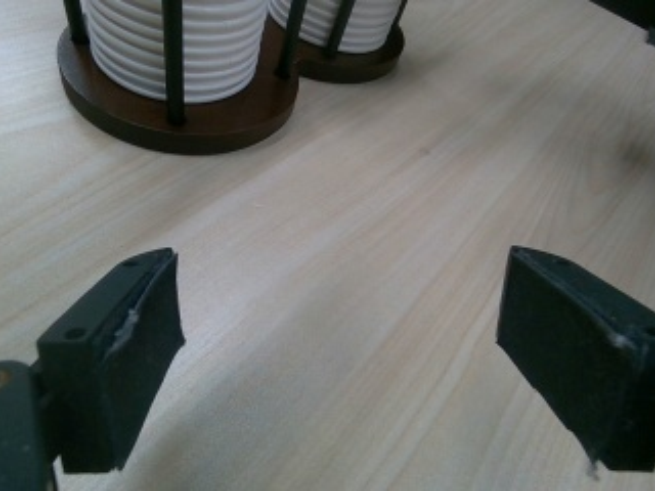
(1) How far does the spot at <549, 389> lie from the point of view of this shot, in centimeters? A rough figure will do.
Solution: Depth: 8 cm.
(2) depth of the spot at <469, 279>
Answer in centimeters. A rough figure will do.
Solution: About 19 cm.
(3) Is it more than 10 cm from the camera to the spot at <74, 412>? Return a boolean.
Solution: False
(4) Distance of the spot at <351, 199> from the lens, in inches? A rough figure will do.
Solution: Roughly 8 in from the viewpoint.
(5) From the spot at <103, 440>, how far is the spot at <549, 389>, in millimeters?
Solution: Close to 72 mm.
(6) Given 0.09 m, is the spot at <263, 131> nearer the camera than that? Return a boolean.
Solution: False
